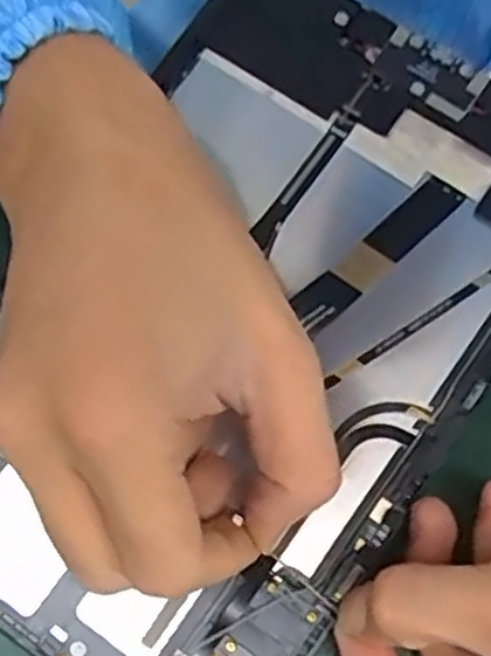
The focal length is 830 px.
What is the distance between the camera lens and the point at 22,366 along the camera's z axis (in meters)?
0.192

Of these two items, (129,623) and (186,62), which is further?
(186,62)

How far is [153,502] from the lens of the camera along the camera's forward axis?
0.609 ft

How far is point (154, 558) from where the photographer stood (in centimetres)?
19.2

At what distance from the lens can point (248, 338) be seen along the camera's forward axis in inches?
8.23

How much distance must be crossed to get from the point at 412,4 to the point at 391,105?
0.045 m

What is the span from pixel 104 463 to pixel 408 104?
17.7 centimetres

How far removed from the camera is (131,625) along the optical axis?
0.241m

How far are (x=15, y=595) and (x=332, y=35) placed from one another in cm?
21.6

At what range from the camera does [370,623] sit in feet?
0.751

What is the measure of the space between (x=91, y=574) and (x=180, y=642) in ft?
0.149

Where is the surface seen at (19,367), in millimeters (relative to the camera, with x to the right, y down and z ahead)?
(-54, 10, 192)

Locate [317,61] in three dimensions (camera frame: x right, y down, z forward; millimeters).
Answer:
(24, -90, 298)

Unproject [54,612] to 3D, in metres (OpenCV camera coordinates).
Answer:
(-0.058, 0.087, 0.241)

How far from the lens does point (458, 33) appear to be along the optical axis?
31.3 cm

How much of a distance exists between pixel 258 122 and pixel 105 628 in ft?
0.570

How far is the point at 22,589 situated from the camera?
0.797 feet

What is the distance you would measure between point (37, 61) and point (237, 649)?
17.8 centimetres

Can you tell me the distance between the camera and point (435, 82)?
298 mm
